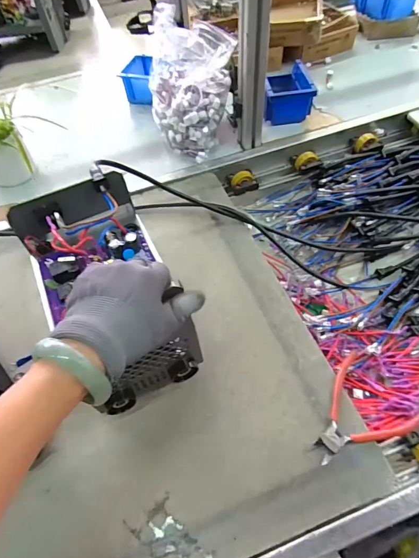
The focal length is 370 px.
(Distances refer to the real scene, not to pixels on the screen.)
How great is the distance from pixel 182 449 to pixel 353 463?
0.203 meters

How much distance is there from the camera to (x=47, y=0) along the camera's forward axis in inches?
38.90

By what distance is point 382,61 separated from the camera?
94.3cm

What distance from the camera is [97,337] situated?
284 mm

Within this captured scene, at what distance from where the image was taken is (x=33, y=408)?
256 millimetres

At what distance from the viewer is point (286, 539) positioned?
39.8 cm

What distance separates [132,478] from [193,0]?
1.565 m

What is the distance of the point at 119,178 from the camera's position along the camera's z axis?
0.464 m

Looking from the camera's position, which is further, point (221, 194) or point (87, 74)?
point (87, 74)

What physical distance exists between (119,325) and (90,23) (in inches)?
53.22

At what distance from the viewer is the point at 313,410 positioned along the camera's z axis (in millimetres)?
466

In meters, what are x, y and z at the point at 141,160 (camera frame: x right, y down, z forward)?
(-0.143, -0.252, 0.771)

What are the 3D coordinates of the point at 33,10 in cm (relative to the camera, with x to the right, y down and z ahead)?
(-50.1, -76.5, 103.2)

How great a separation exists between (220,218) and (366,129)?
41.7 cm

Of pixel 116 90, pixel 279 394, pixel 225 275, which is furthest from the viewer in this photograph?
pixel 116 90

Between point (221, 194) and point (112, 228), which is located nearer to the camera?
point (112, 228)

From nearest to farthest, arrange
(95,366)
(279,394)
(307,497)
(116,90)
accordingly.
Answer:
(95,366) < (307,497) < (279,394) < (116,90)

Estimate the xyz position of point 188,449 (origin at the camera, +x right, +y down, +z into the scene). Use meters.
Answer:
(-0.026, 0.210, 0.449)

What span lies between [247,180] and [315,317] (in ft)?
1.061

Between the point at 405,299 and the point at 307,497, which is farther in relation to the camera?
the point at 405,299

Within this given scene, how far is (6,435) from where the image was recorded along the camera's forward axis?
247 millimetres

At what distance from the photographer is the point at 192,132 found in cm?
69.3
